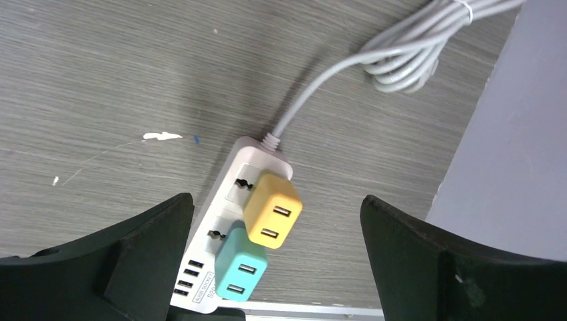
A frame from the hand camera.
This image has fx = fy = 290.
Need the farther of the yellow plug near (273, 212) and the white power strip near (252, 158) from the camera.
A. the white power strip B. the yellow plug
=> A
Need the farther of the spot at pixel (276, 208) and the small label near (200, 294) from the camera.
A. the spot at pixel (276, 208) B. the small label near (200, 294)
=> B
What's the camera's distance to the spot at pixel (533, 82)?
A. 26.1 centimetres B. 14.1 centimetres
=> A
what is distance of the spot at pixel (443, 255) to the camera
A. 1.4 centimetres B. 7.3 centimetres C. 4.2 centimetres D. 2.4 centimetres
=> B
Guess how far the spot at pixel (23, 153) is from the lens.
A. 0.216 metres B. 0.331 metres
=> A
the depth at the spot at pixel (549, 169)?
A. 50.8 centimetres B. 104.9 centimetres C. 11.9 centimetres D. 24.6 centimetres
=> D
